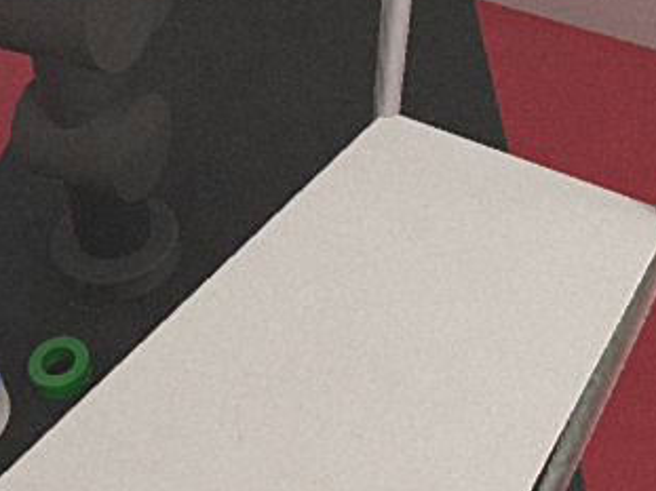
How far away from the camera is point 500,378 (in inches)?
12.59

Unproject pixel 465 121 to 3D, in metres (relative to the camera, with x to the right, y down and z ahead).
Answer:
(0.172, -0.159, 0.985)

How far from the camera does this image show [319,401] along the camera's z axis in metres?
0.307

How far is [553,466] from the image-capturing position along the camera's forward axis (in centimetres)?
55.3

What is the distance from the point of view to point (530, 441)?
30.1 centimetres

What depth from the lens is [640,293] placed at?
422mm

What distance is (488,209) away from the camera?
0.389 metres

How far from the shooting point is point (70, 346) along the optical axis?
68.8 cm

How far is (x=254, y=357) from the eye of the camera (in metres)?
0.320

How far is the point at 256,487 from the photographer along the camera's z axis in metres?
0.280
